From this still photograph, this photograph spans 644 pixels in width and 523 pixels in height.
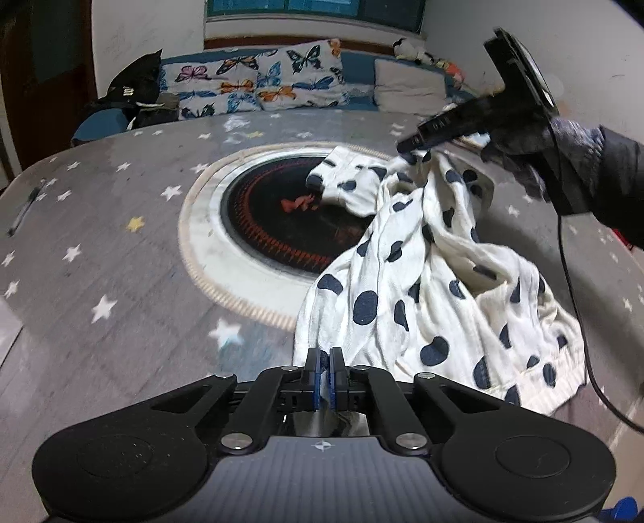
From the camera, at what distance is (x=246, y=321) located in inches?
8.07

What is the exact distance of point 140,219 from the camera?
0.869 ft

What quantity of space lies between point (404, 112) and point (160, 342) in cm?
211.1

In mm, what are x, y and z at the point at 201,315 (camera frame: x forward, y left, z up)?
(203, 89, -21)

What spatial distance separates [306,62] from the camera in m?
1.507

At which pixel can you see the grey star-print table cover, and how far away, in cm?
(120,250), 23.4 cm

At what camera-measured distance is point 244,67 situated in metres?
1.414

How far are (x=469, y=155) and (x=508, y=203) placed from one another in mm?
167

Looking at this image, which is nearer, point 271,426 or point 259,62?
point 271,426

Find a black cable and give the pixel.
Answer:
(580, 322)

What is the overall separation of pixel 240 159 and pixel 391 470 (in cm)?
39.4

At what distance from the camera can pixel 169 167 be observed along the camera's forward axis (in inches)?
13.35

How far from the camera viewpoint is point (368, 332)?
0.598 feet

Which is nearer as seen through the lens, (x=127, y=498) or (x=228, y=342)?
(x=127, y=498)

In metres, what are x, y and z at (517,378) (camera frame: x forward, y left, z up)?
(0.169, -0.131, -0.064)

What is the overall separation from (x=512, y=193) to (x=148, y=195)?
1.709ft

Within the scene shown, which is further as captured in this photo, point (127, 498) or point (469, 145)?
point (469, 145)

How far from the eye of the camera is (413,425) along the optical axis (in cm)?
6.7

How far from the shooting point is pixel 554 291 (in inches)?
10.24
